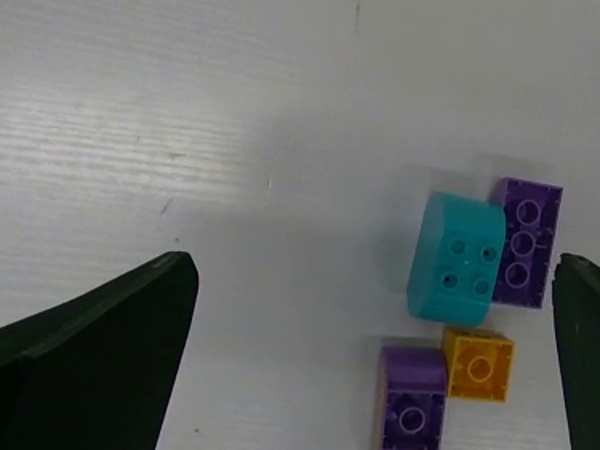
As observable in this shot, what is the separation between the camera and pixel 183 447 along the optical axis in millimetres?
325

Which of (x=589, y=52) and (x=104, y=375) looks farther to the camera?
(x=589, y=52)

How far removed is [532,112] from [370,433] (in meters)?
0.190

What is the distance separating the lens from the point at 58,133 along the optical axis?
0.309m

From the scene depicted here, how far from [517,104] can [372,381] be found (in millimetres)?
165

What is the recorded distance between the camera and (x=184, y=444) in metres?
0.325

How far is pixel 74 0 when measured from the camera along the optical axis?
0.998 feet

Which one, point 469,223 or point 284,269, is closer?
point 469,223

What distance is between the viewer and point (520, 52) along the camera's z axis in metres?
0.319

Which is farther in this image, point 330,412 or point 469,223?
point 330,412

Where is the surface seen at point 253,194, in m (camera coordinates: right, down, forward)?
(-0.022, -0.015, 0.316)

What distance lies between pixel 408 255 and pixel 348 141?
0.218 ft

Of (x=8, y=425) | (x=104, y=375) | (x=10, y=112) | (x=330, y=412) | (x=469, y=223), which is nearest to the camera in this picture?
(x=8, y=425)

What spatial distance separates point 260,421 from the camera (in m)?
0.326

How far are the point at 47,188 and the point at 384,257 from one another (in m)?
0.165

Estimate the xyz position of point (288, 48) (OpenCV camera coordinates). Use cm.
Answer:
(-0.5, -8.7, 31.2)

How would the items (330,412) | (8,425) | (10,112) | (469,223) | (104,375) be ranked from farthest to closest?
(330,412), (10,112), (469,223), (104,375), (8,425)

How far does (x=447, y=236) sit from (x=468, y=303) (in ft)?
0.111

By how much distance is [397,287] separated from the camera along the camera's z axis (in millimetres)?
325

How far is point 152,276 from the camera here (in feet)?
0.424

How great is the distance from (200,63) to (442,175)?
0.133 meters

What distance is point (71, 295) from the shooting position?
1.035 feet

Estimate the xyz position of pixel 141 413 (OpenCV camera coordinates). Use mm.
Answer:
(-29, 35, 124)
